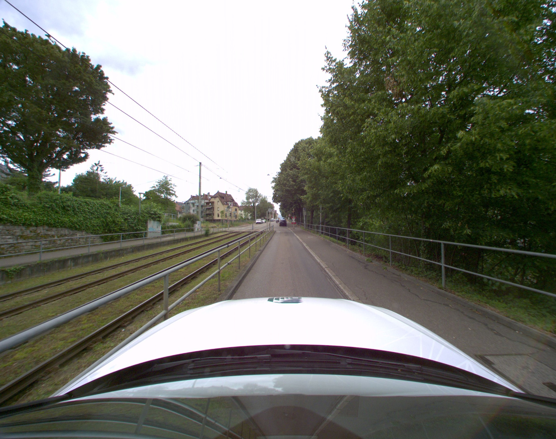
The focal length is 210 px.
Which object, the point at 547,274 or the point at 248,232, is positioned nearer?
the point at 547,274

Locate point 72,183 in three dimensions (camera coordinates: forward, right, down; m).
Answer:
(54.43, -54.80, -9.03)

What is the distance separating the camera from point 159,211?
69.6ft

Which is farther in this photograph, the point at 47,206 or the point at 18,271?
the point at 47,206

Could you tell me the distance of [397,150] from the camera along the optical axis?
3987 millimetres

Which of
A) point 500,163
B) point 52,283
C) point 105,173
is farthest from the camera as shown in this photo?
point 105,173

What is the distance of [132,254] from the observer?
12.9m

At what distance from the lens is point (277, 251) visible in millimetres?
10631

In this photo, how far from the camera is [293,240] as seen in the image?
55.4ft

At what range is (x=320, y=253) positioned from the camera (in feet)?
30.5

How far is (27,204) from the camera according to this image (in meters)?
10.4

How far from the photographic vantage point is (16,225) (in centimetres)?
992

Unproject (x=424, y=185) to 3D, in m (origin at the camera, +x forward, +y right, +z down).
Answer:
(4.06, 2.79, -0.64)

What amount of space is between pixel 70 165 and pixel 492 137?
84.8 feet

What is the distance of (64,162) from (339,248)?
22.5 meters

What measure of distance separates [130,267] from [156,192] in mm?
68814

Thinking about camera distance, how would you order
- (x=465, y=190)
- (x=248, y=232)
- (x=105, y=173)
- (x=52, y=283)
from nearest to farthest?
(x=465, y=190) → (x=52, y=283) → (x=248, y=232) → (x=105, y=173)

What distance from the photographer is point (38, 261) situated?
8320mm

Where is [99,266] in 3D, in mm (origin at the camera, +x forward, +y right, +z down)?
(10125, -8895, 2308)

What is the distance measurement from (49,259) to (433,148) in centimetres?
1392

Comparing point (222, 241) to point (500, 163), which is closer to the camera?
point (500, 163)

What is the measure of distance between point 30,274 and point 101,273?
212 cm

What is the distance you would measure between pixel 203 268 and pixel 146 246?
7.79 m
